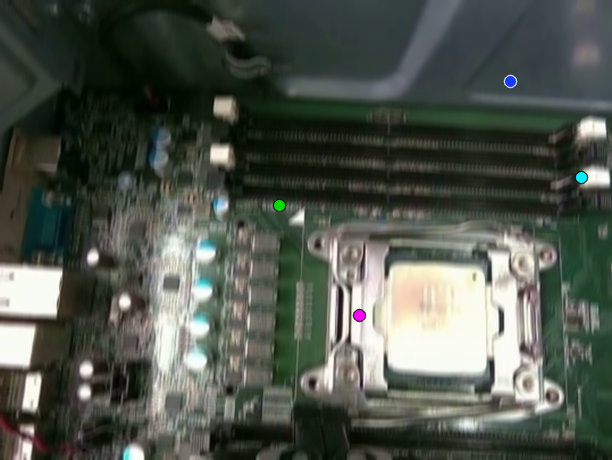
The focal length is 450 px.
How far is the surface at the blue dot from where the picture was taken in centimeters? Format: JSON {"result_cm": 18.1}
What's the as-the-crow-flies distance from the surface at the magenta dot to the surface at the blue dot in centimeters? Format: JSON {"result_cm": 11.0}
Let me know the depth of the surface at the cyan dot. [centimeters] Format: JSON {"result_cm": 18.1}
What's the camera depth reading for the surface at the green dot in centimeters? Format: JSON {"result_cm": 18.8}
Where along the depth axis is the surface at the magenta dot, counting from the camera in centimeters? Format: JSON {"result_cm": 17.5}
